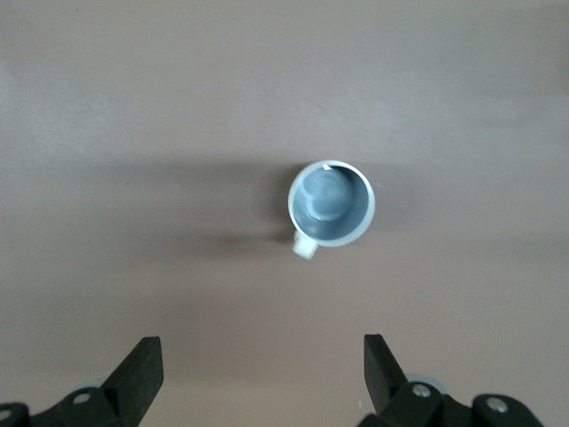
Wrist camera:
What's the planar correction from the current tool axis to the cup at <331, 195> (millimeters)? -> Right by 67 mm; up by 54 mm.
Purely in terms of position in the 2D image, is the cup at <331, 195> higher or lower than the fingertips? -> Higher.
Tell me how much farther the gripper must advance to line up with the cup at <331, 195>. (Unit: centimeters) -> ~26.0 cm.
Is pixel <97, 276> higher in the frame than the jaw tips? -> Yes.
